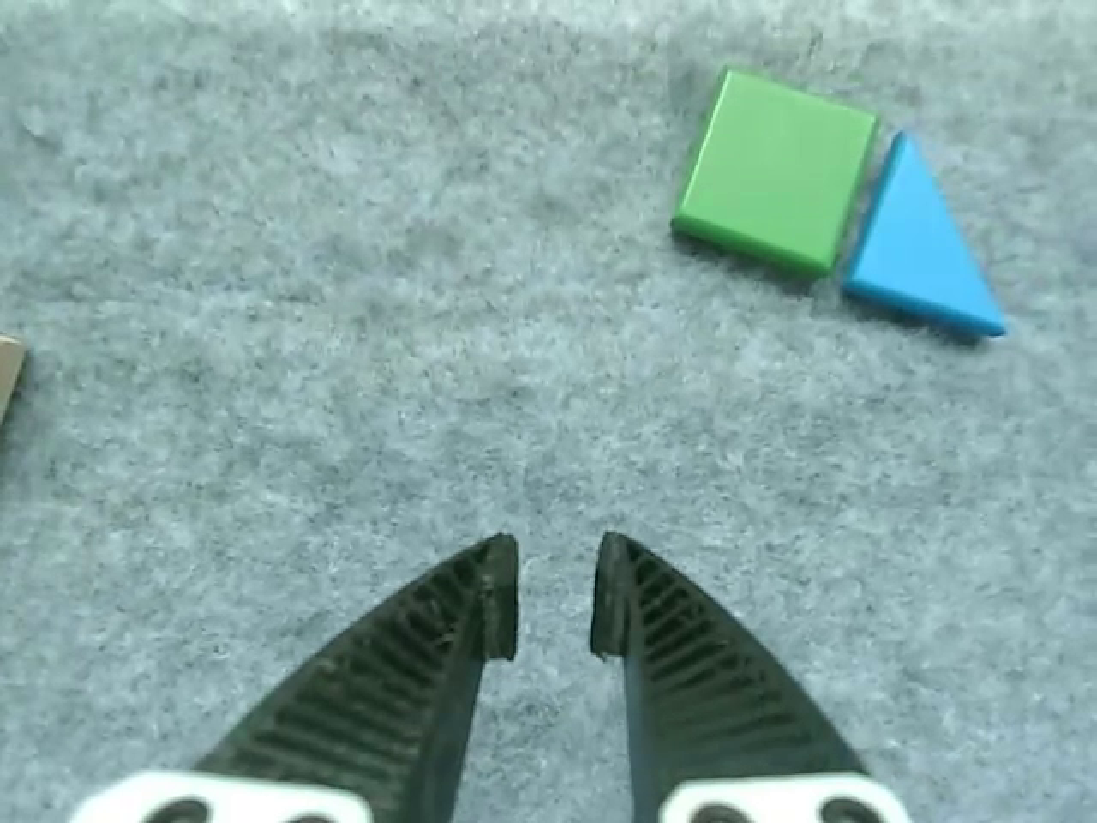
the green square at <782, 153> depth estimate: 166 mm
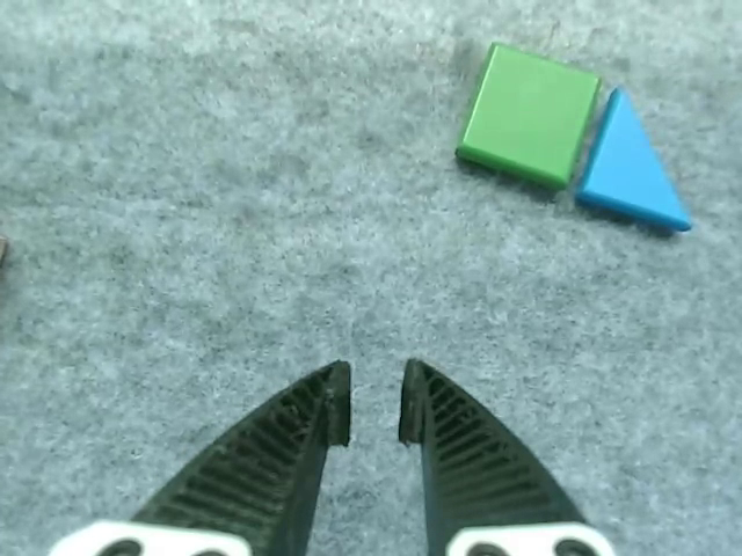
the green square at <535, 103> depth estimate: 161 mm
